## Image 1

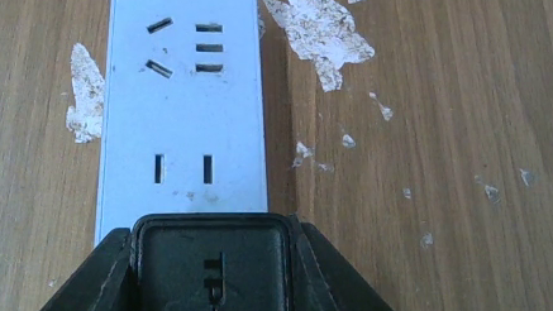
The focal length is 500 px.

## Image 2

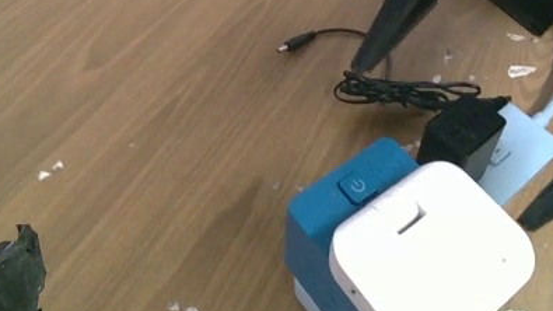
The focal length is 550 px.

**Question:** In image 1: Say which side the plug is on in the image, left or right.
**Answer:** left

